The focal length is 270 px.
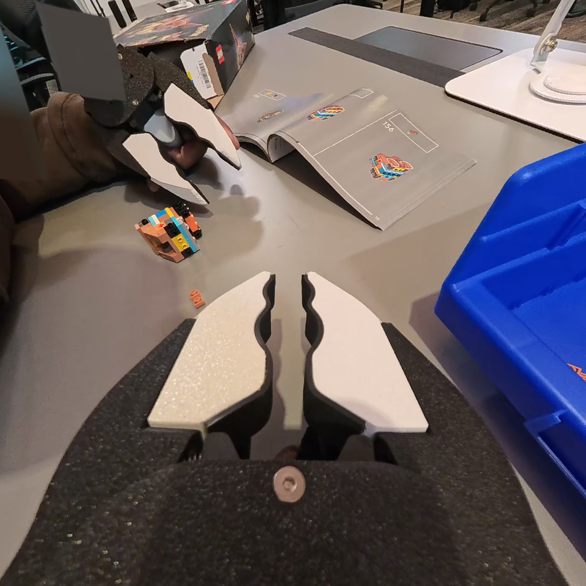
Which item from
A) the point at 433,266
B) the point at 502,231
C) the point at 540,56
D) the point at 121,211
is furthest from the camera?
the point at 540,56

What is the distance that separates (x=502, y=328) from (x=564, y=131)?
27.7cm

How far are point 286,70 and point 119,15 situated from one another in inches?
77.26

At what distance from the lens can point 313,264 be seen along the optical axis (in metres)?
0.223

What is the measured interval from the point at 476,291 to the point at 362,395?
0.093 meters

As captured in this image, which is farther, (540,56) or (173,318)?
(540,56)

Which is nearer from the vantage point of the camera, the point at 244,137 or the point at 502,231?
the point at 502,231

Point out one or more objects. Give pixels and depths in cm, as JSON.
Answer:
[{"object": "smooth grey table", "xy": [316, 241], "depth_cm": 23.7}, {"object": "open instruction booklet", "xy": [369, 157], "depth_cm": 26.5}]

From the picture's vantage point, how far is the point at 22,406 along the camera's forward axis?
7.46 inches

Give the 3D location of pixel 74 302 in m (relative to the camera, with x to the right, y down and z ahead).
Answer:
(-0.194, 0.008, 0.240)

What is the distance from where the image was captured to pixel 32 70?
1.506 meters

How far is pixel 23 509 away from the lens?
153 mm

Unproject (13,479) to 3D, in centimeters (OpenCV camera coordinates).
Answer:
(-16.9, 11.3, 16.3)

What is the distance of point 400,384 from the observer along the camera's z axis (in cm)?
7.4

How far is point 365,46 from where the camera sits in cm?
49.1

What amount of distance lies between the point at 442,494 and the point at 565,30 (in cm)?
396.5

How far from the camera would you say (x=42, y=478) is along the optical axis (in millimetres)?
161

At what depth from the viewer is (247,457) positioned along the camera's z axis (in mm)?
151
